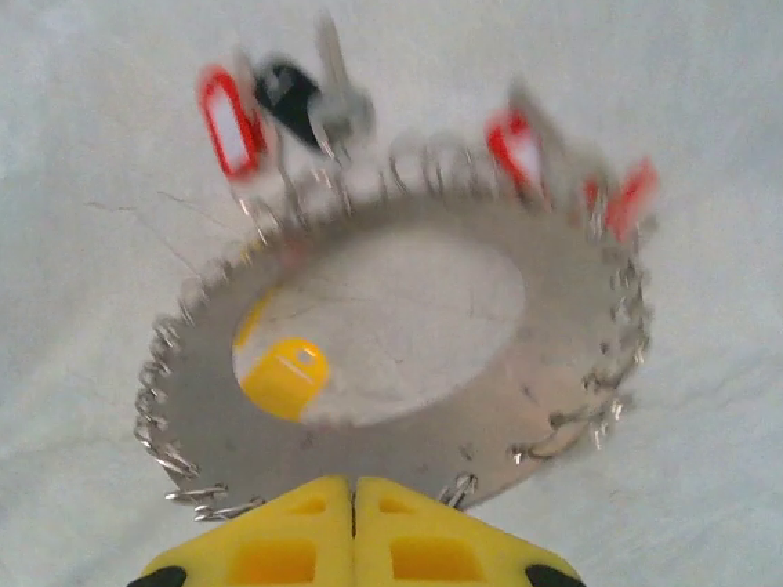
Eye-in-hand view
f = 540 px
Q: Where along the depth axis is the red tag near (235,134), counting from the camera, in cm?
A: 23.2 centimeters
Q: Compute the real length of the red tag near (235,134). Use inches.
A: 2.0 inches
